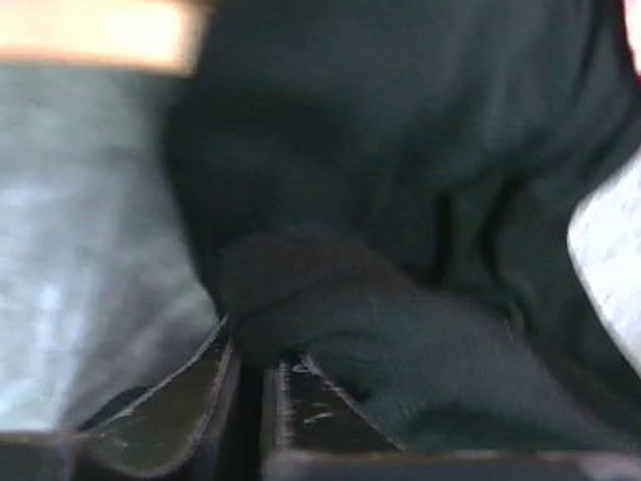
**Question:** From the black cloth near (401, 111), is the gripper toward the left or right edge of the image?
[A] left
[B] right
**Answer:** [A]

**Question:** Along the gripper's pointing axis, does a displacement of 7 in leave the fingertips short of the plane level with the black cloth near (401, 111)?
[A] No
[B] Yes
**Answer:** [A]

